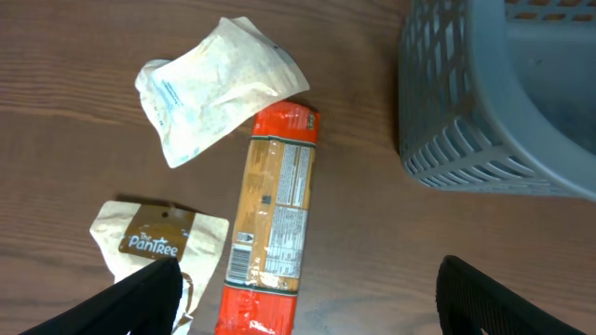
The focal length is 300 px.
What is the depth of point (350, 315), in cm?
36.7
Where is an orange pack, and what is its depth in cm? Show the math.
Position in the image: (257, 310)
Opposite edges: (236, 215), (304, 227)
Size in the image = sqrt((304 - 236)^2 + (227 - 215)^2) = 69 px
Actual size ≈ 8.4 cm
Depth = focal length * actual size / size in the image = 300 * 8.4 / 69 = 36.5 cm
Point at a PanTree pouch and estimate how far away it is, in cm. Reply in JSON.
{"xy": [142, 233], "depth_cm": 35.3}
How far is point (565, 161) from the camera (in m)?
0.12
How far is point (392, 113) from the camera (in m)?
0.42
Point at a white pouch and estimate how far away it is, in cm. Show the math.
Position in the image: (203, 91)
Opposite edges: (151, 121), (277, 46)
Size in the image = sqrt((277 - 151)^2 + (121 - 46)^2) = 147 px
Actual size ≈ 19.7 cm
Depth = focal length * actual size / size in the image = 300 * 19.7 / 147 = 40.2 cm
